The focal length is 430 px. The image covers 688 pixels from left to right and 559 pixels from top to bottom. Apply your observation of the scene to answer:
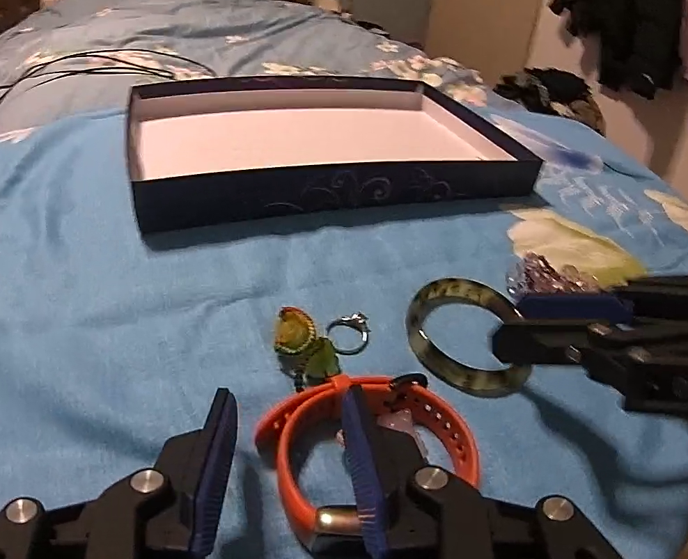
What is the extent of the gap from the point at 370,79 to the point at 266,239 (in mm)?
265

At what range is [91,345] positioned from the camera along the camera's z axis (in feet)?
0.49

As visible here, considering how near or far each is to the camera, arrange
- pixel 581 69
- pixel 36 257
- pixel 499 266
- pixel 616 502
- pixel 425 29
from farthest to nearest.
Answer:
pixel 425 29 → pixel 581 69 → pixel 499 266 → pixel 36 257 → pixel 616 502

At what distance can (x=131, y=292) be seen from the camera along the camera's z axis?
177 millimetres

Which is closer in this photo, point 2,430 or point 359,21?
point 2,430

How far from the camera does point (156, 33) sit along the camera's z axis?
904 millimetres

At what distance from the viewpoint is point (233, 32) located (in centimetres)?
110.4

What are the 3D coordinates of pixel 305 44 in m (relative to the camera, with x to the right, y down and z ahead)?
(-0.091, -0.663, 1.079)

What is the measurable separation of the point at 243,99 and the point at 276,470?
32.8 centimetres

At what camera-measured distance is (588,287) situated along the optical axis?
23.9cm

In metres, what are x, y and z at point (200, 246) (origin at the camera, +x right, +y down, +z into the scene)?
(-0.073, -0.017, 0.211)

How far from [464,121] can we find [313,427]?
34.2 centimetres

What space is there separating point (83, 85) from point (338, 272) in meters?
0.54

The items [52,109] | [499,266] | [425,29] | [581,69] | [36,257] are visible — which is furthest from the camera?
[425,29]

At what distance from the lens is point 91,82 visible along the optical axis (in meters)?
0.50

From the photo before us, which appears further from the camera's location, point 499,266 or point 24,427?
point 499,266

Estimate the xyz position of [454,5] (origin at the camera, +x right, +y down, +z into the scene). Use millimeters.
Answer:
(719, -1644, 2149)

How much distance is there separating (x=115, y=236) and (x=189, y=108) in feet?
0.61

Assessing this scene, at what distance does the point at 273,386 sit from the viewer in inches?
6.11

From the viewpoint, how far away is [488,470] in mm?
143

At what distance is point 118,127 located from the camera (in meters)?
0.31

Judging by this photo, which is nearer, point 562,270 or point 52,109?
point 562,270
